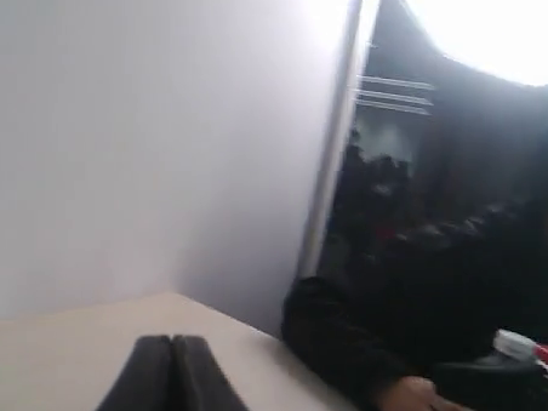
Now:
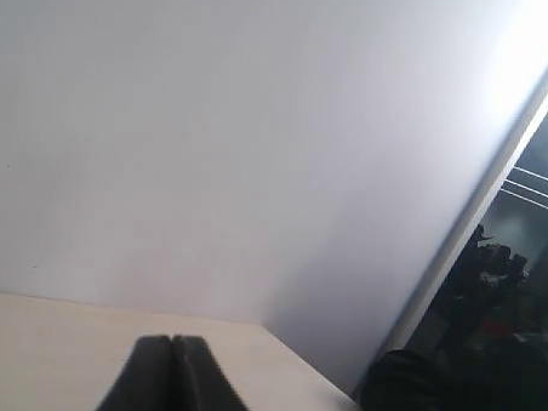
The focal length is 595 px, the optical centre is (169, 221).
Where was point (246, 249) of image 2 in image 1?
[139, 223]
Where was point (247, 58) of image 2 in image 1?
[84, 35]
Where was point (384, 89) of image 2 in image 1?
[228, 36]
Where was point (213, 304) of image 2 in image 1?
[123, 286]
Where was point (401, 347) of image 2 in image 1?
[312, 273]
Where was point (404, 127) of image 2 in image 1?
[257, 69]
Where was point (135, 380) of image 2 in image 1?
on the gripper
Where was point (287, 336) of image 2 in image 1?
[204, 295]
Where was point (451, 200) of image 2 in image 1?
[319, 126]
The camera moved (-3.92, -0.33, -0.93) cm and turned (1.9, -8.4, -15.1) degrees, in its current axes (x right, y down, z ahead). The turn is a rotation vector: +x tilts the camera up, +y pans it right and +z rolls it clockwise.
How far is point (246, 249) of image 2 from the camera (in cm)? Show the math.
Match in image 1: (139, 223)
Lens distortion: small
With the camera's turn undone = (139, 223) rotated by (-1.9, 8.4, 15.1) degrees = (223, 246)
Parallax in x = 223 - 246 = -23 px
Pixels from centre = 223 - 169 = 54 px
Depth = (focal length * move right - pixels from centre * move ahead) / parallax = (595 * (-3.92) - 54 * (-0.93)) / (-23) = (-2332.4 - (-50.22)) / (-23) = -2282.18 / (-23) = 99.2 cm
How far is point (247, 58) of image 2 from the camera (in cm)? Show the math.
Match in image 1: (84, 35)
Lens distortion: small
With the camera's turn undone = (84, 35) rotated by (-1.9, 8.4, 15.1) degrees = (219, 53)
Parallax in x = 219 - 247 = -28 px
Pixels from centre = 219 - 169 = 50 px
Depth = (focal length * move right - pixels from centre * move ahead) / parallax = (595 * (-3.92) - 50 * (-0.93)) / (-28) = (-2332.4 - (-46.5)) / (-28) = -2285.9 / (-28) = 81.6 cm
